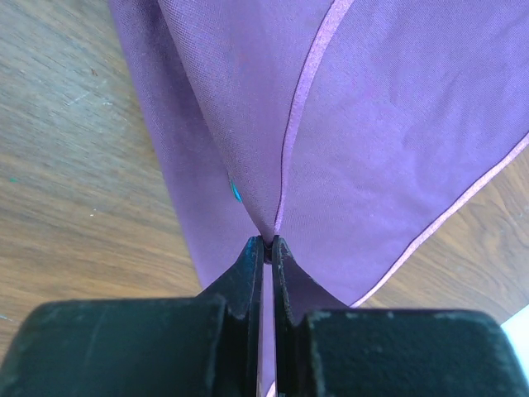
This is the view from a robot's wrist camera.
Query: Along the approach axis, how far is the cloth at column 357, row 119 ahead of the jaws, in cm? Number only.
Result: 6.8
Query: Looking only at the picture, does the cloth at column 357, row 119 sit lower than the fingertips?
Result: no
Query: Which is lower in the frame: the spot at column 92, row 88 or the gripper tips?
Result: the gripper tips
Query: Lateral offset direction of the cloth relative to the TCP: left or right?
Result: right
